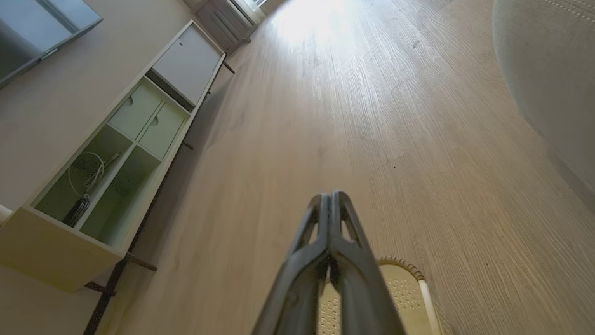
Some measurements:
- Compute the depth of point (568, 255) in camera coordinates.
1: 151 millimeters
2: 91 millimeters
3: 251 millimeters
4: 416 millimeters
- 4
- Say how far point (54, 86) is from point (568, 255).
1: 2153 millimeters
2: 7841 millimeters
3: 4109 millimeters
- 1
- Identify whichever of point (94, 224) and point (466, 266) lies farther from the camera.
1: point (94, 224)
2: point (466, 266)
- 1
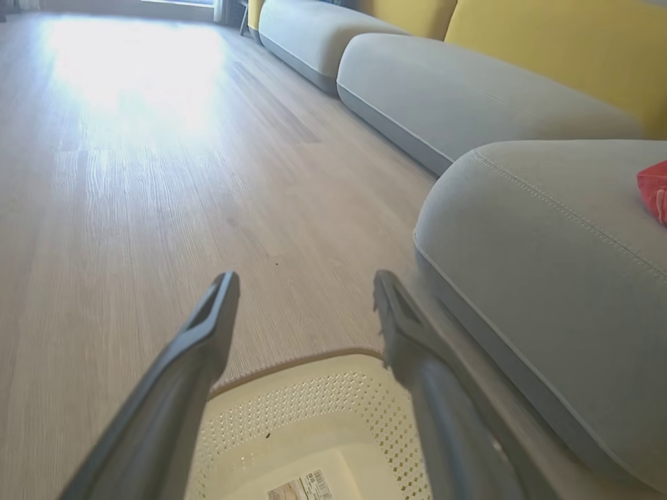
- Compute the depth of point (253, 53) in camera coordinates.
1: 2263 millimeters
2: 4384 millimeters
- 1
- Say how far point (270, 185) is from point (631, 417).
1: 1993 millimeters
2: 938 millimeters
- 2
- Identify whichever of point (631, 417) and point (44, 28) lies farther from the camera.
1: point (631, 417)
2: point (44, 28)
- 2
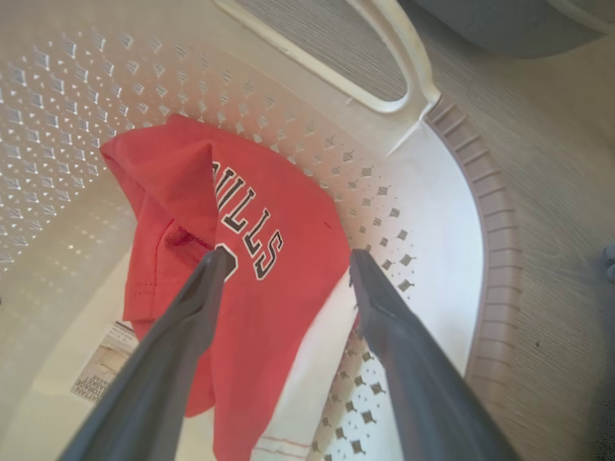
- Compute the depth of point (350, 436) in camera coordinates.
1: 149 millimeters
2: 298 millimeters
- 1
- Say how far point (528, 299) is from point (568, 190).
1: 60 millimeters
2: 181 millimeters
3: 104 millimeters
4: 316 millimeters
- 2
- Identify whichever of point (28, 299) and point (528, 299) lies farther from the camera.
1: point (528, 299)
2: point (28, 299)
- 1
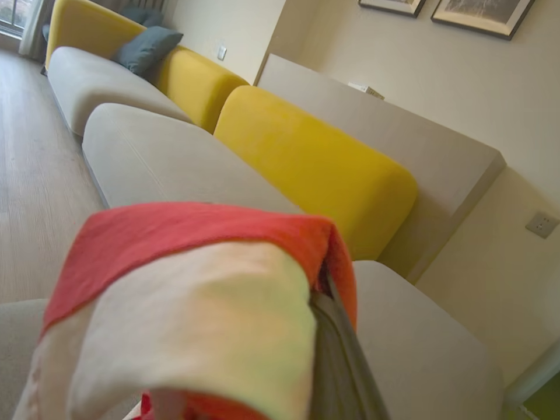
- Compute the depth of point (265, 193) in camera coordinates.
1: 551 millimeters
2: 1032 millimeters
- 2
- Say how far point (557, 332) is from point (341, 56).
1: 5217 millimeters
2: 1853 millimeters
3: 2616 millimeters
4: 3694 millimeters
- 2
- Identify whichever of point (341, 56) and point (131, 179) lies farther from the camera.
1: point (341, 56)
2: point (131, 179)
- 1
